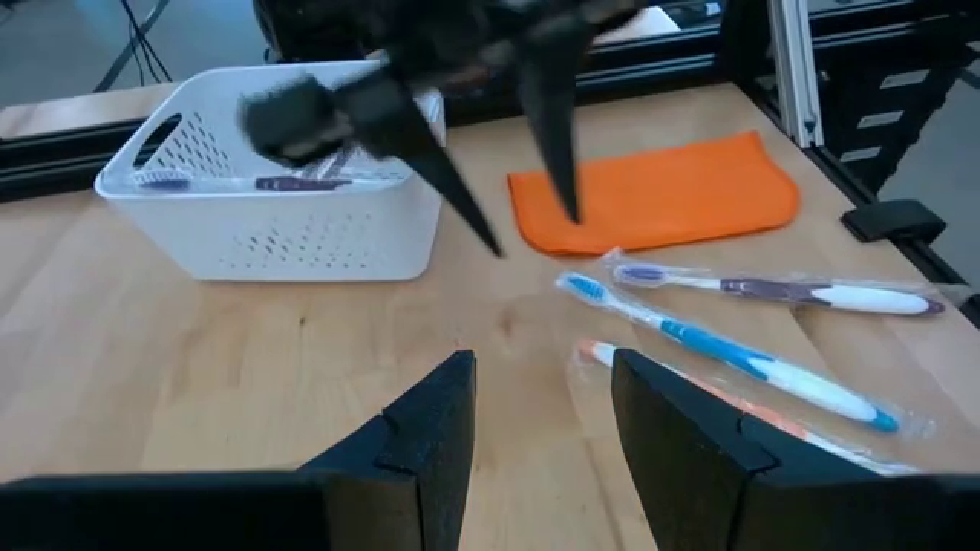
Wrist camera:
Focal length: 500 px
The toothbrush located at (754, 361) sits 202 mm from the gripper's fingertips.
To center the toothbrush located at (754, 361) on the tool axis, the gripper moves 128 mm to the right and 75 mm down.
